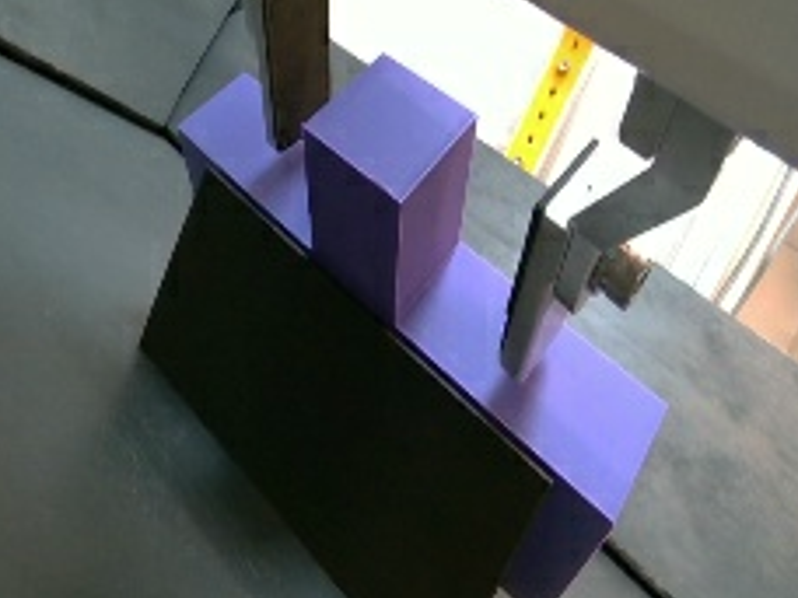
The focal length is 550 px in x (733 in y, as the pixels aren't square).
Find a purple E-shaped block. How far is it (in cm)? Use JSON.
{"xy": [390, 162], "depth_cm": 12.3}
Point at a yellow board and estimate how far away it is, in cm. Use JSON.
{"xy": [530, 145], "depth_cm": 53.3}
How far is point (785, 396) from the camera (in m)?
0.378
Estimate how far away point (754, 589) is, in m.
0.313
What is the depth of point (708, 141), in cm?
8.0
